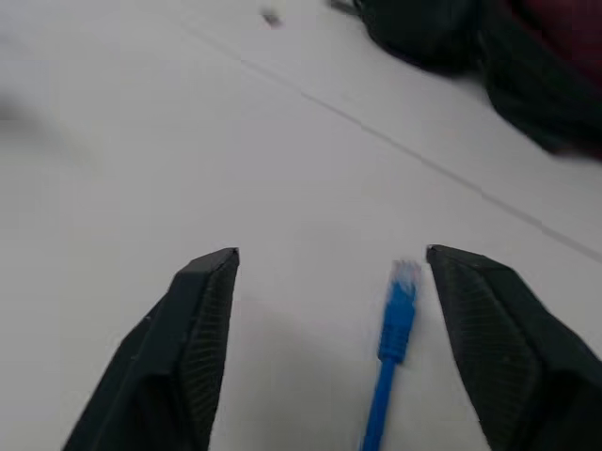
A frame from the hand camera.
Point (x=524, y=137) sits 254 mm from the camera.
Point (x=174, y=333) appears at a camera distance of 63 mm.
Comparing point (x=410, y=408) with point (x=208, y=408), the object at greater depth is point (x=410, y=408).
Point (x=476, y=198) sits 203 mm from the camera.
